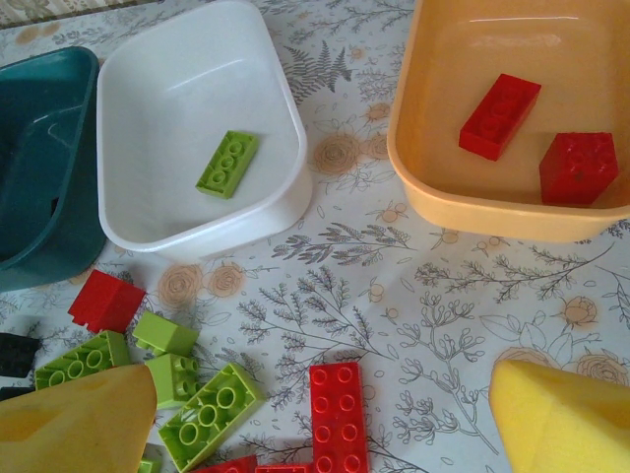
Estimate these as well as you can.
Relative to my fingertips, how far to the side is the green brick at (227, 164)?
80 mm to the left
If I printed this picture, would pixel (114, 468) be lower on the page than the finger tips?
yes
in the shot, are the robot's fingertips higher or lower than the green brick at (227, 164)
lower
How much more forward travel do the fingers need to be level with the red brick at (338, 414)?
about 94 mm
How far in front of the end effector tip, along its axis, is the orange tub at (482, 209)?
about 134 mm
